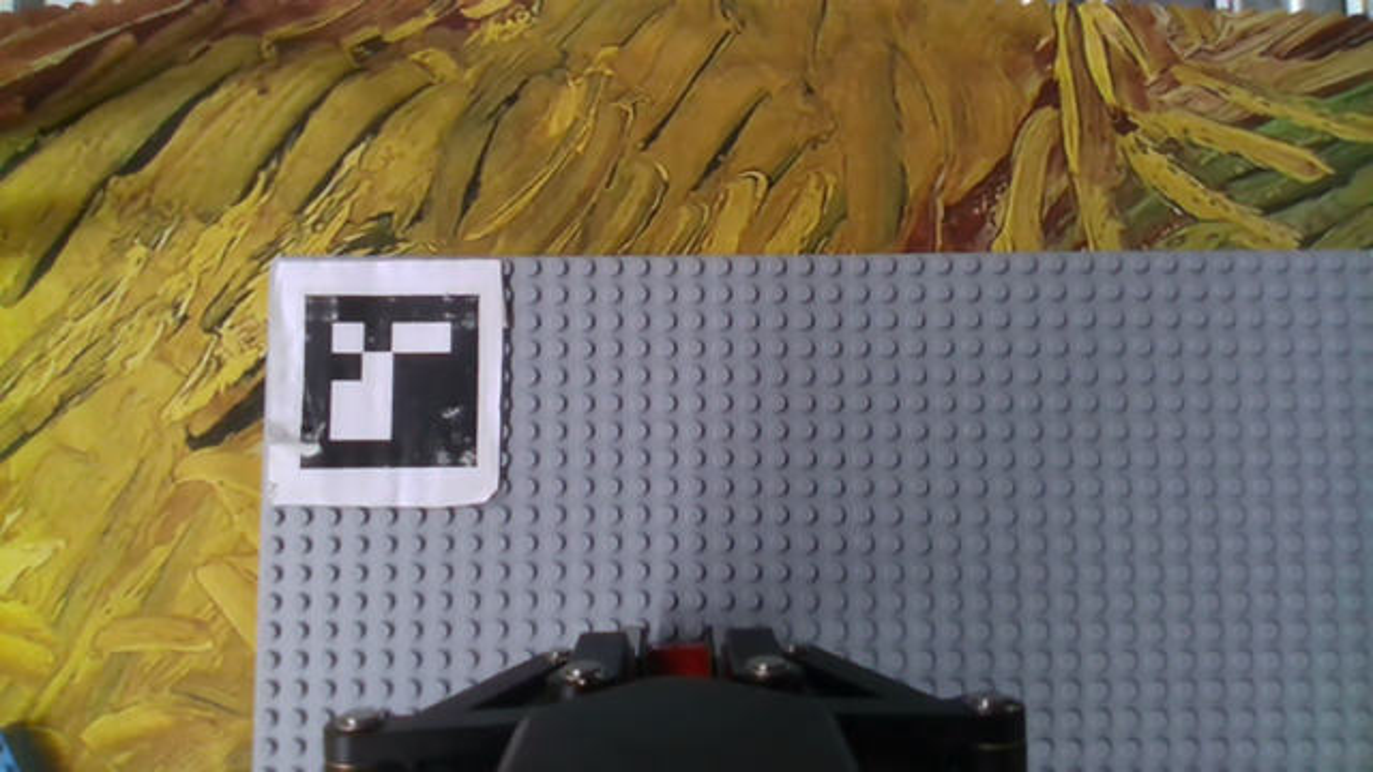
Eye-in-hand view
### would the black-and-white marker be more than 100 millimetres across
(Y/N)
N

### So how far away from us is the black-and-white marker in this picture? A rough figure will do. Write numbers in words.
Two hundred eighty millimetres

